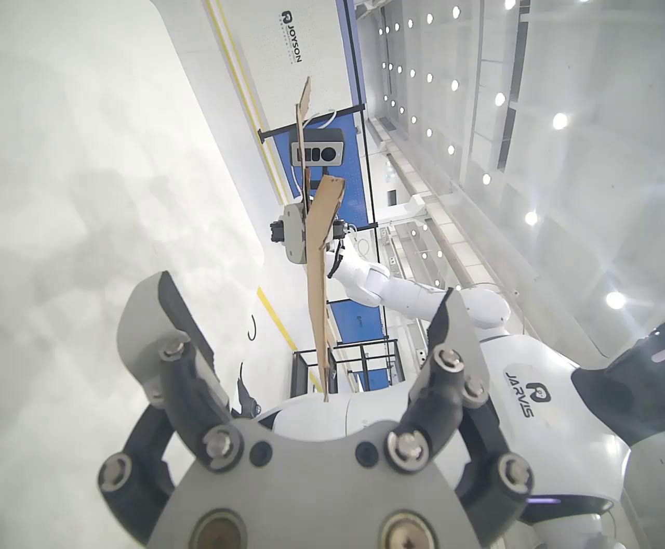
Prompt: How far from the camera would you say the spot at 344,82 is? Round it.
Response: ~8 feet

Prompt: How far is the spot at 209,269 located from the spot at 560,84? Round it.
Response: ~13 feet

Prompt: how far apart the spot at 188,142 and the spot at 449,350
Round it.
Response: ~2 feet

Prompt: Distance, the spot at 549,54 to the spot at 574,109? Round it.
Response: ~2 feet

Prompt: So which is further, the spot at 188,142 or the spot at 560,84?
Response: The spot at 560,84

